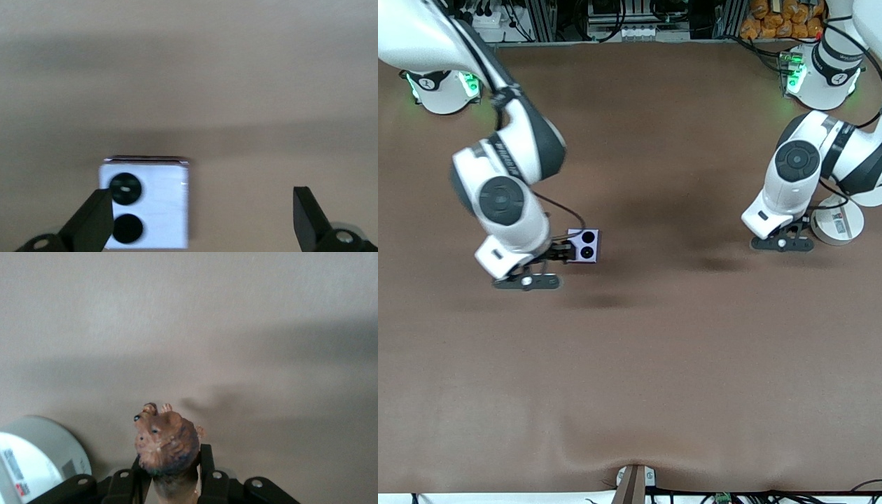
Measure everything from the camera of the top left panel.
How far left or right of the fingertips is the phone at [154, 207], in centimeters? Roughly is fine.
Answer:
Left: 5 centimeters.
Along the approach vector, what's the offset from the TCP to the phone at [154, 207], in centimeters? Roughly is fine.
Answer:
9 centimeters.
